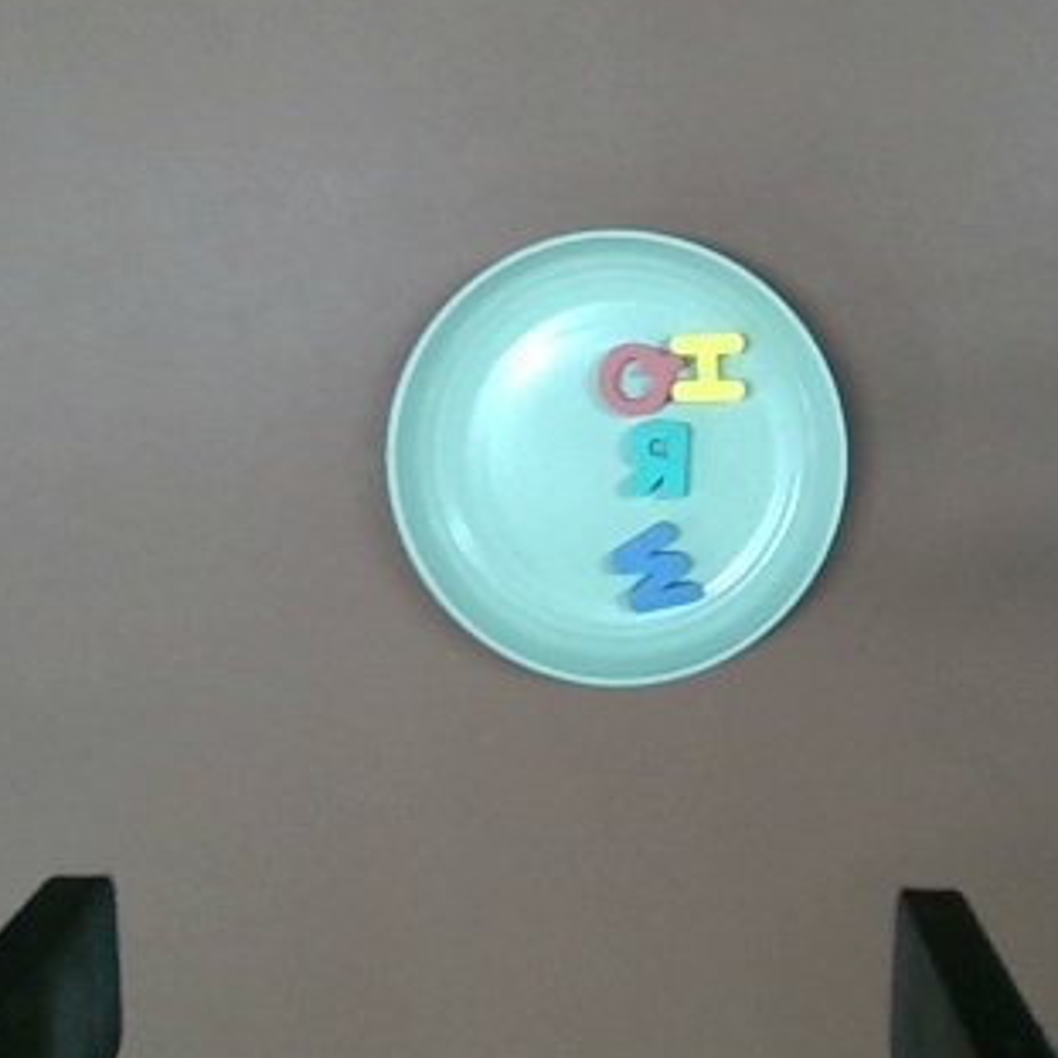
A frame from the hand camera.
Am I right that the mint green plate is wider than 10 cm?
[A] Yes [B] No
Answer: [A]
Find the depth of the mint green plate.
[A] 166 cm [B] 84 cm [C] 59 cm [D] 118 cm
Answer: [C]
